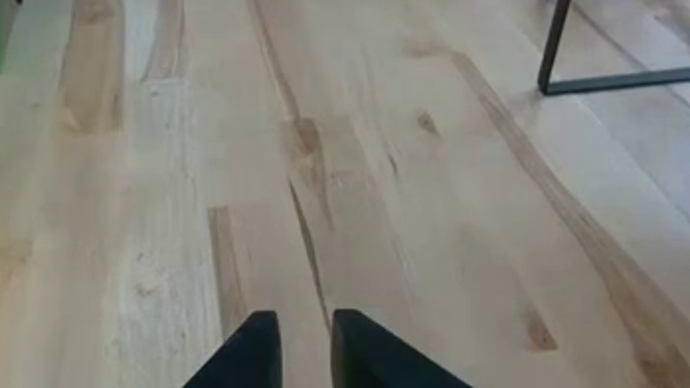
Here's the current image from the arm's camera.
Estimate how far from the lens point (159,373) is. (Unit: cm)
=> 24.9 centimeters.
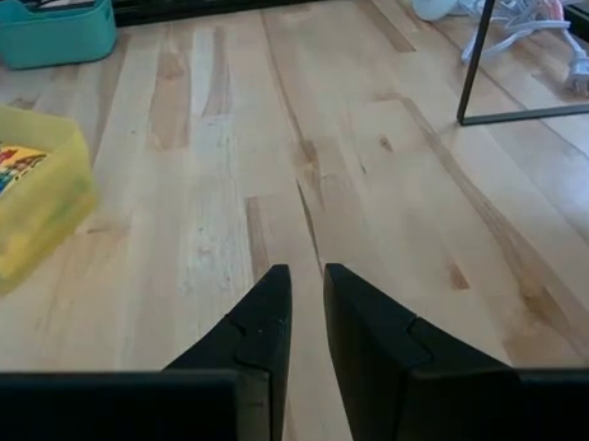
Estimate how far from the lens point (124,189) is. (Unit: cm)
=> 33.9 centimeters.
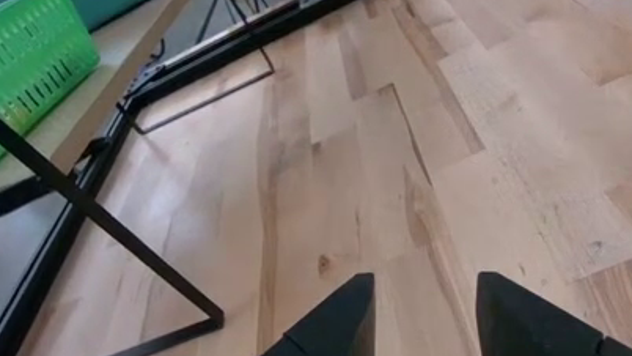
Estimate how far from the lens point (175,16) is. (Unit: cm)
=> 46.0 centimeters.
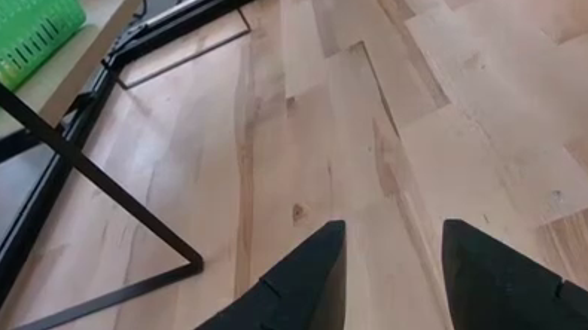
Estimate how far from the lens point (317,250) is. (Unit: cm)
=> 8.7 centimeters.
